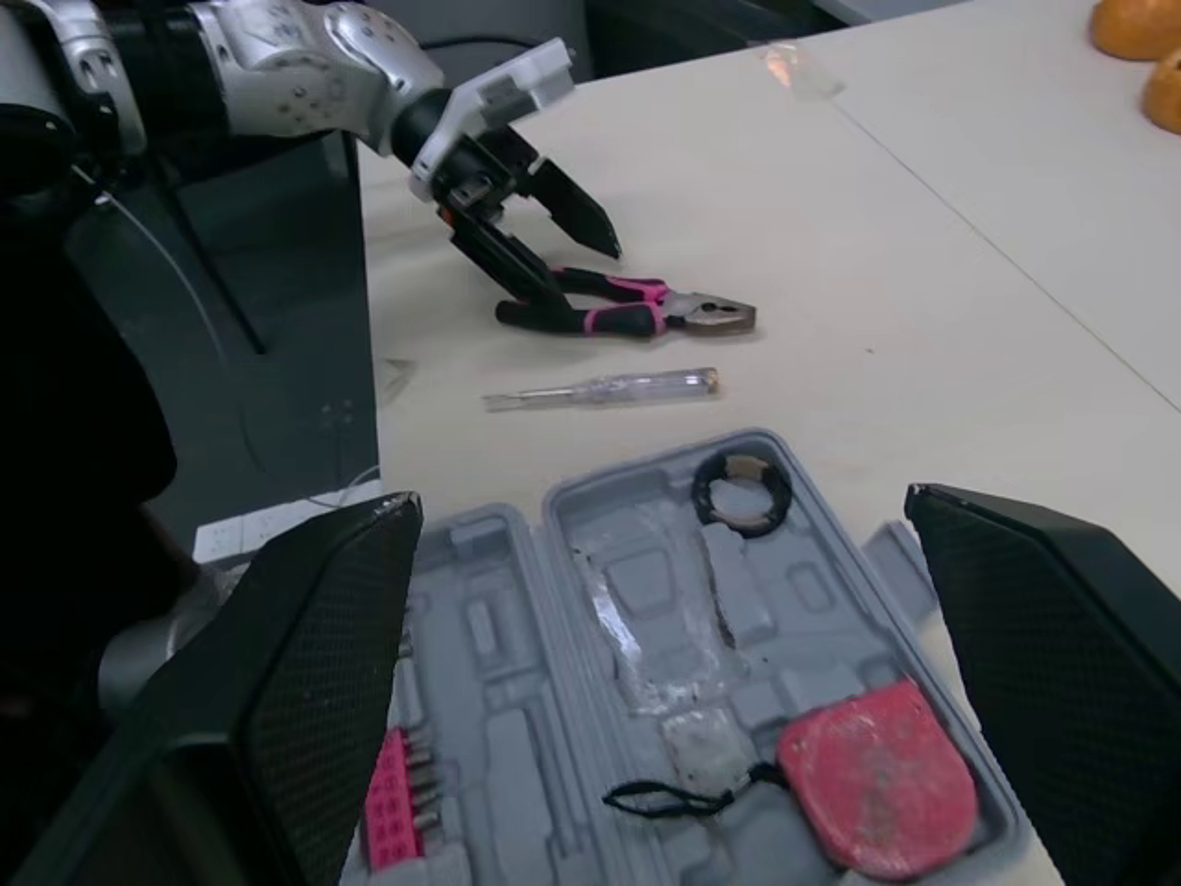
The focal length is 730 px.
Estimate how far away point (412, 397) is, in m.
0.421
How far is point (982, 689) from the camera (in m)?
0.085
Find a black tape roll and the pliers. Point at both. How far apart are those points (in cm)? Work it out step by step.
Black tape roll: at (727, 466), depth ≈ 35.1 cm
Pliers: at (650, 309), depth ≈ 42.5 cm
Difference in the image plane ≈ 9.5 cm
Depth difference = 42.5 - 35.1 = 7.4 cm
Straight-line distance = √(difference in the image plane² + depth difference²) = √(9.5² + 7.4²) = 12.0 cm
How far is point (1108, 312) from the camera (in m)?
0.410
